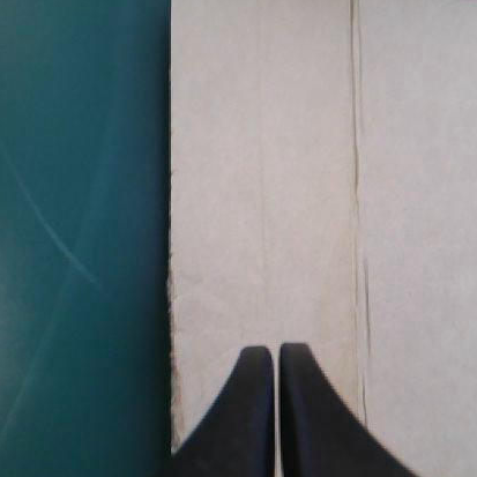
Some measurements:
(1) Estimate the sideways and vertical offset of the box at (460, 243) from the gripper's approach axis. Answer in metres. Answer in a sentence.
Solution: To line the gripper up with the box at (460, 243) in its own frame, it should move 0.101 metres to the right and 0.039 metres down.
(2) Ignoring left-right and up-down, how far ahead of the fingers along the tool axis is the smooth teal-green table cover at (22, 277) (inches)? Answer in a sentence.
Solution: In the gripper's forward direction, the gap from the tips to the smooth teal-green table cover at (22, 277) measures 5.6 inches.
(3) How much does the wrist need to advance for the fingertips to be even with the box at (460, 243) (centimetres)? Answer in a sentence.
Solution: The gripper's remaining advance to be level with the box at (460, 243) is 18.3 centimetres.
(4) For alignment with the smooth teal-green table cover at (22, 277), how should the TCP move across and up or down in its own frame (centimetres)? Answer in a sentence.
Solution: Aligning the claw with the smooth teal-green table cover at (22, 277) in the tool frame takes 11.5 centimetres to the left and 4.0 centimetres down.
